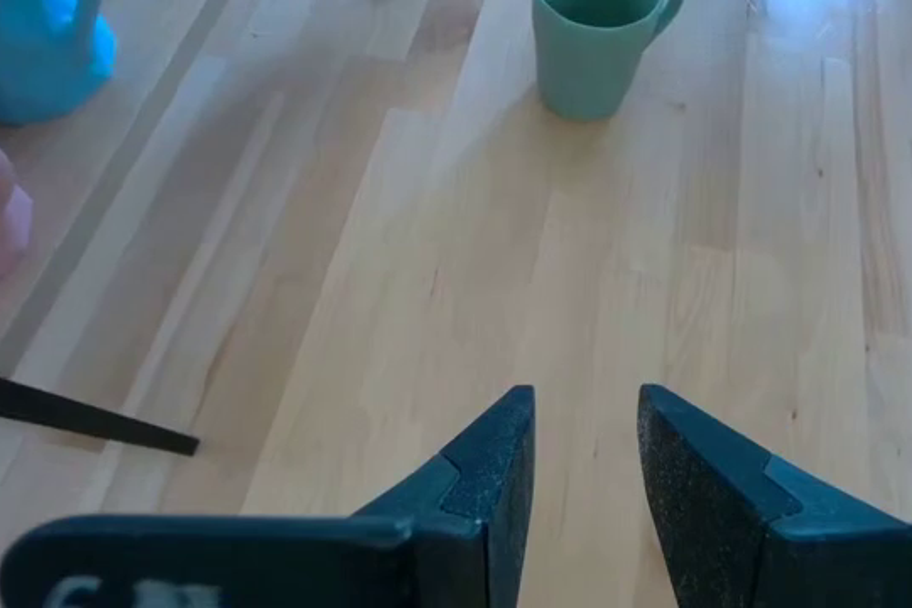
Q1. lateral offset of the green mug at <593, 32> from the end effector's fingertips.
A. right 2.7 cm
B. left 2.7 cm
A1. A.

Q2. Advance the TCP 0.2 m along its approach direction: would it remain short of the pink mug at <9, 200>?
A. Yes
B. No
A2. B.

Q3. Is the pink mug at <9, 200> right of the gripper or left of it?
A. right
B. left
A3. B.

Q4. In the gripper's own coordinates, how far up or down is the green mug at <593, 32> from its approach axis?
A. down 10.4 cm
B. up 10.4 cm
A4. B.

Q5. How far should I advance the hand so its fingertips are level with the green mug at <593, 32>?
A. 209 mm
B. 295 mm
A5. B.

